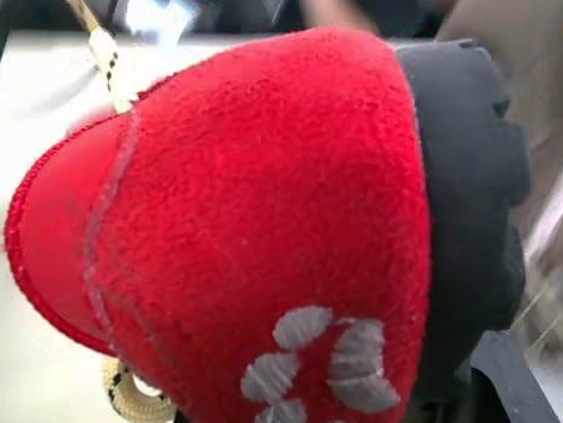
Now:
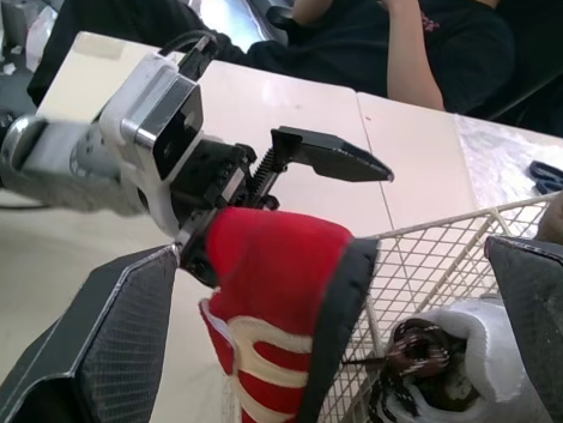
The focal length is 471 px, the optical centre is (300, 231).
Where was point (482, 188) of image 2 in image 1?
hidden
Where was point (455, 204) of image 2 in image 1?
hidden
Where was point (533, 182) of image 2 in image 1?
hidden
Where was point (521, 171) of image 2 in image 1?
hidden
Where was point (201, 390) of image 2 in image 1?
hidden
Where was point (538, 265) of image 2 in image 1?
on the gripper
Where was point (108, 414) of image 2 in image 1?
on the gripper
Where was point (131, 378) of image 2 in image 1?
on the gripper
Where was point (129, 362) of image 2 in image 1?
on the gripper
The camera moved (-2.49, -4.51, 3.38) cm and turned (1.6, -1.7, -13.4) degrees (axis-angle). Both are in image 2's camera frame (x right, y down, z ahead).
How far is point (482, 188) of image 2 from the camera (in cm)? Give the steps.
In image 1: hidden, so can't triangulate
Depth by eye ≈ 62.1 cm
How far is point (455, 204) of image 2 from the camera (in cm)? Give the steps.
In image 1: hidden, so can't triangulate
Depth by eye ≈ 58.1 cm
